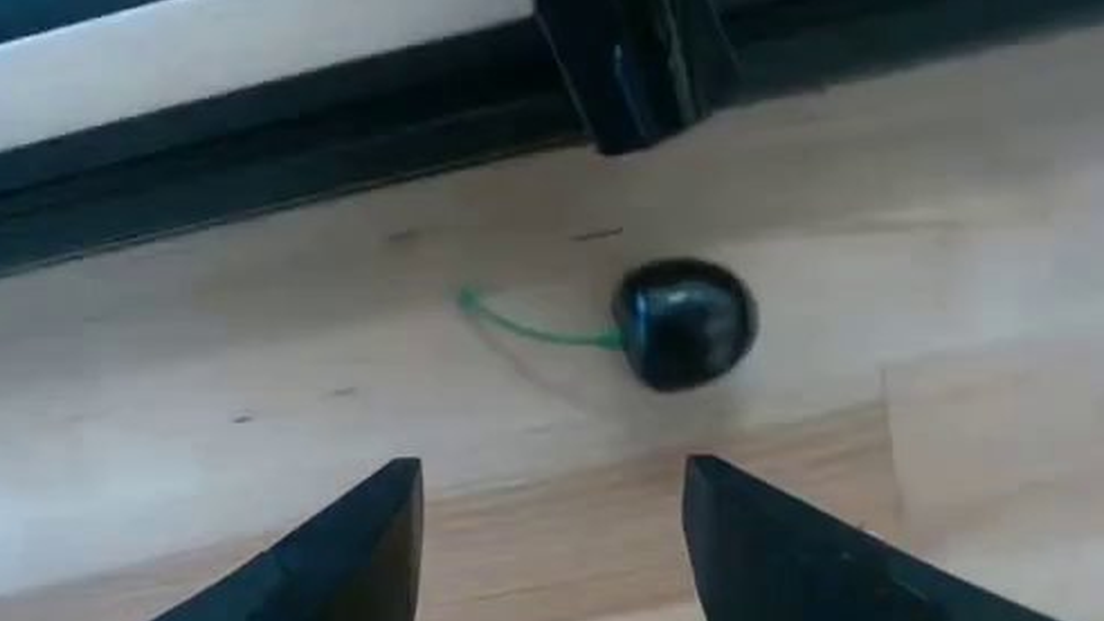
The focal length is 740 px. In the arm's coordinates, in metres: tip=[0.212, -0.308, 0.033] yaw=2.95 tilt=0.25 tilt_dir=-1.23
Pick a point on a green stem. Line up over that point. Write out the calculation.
Green stem: pixel (583, 338)
Spot straight below the gripper: (571, 424)
Offset right in the picture ≈ 0.003 m
Offset up in the picture ≈ 0.018 m
Picture right, in the arm's axes = (cos(yaw), sin(yaw)) = (cos(2.95), sin(2.95)) = (-0.982, 0.190)
Picture up, in the arm's axes = (-sin(yaw), cos(yaw)) = (-0.190, -0.982)
Move = offset right * picture right + offset up * picture up = 0.003 * (-0.982, 0.190) + 0.018 * (-0.190, -0.982) = (-0.006, -0.017) m
Target = tip + move = (0.212, -0.308) + (-0.006, -0.017) = (0.206, -0.325) m
Distance to move = sqrt((-0.006)^2 + (-0.017)^2) = 0.018 m
Lined up before the move (within 0.02 m)? 0.018 < 0.02, so yes
